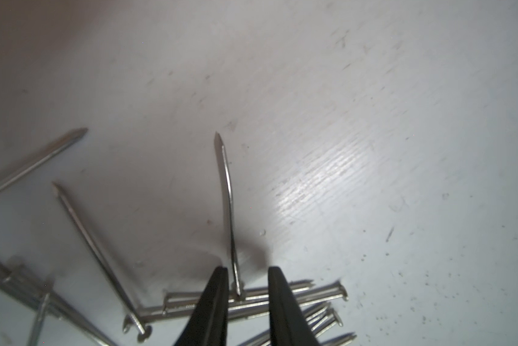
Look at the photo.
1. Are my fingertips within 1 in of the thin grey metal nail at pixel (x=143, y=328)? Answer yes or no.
No
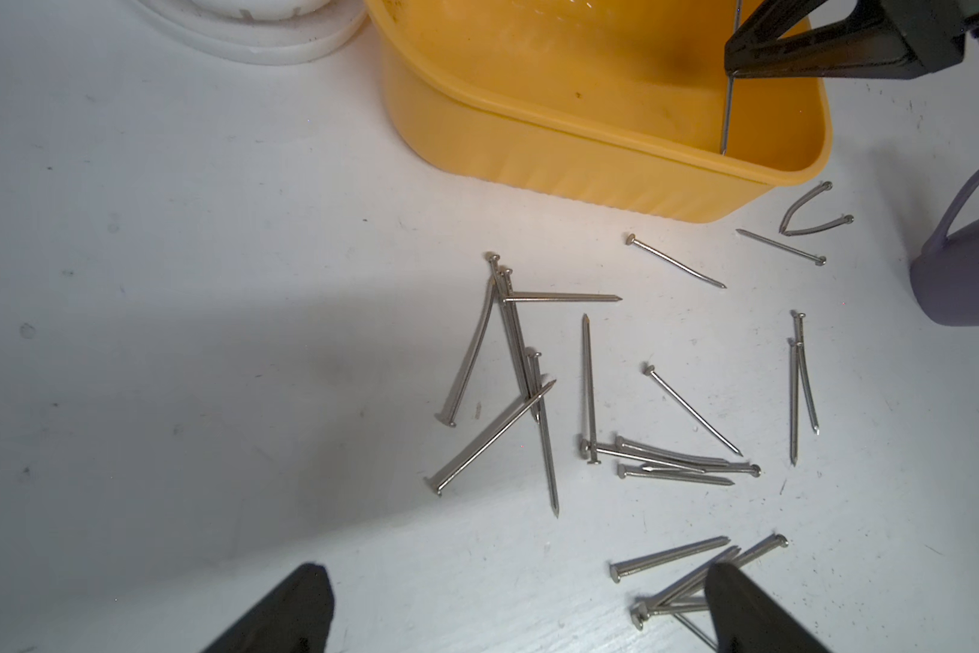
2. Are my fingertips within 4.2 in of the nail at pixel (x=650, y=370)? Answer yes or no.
No
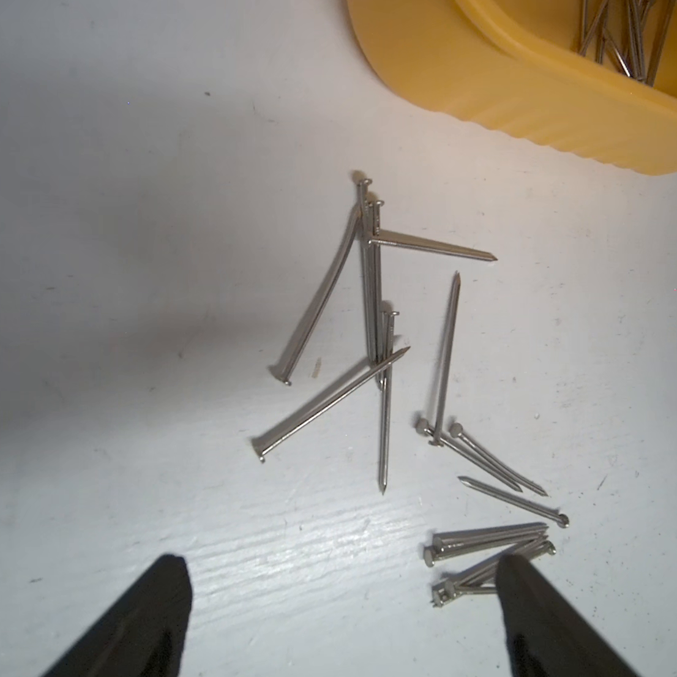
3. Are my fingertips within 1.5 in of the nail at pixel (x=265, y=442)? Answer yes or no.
No
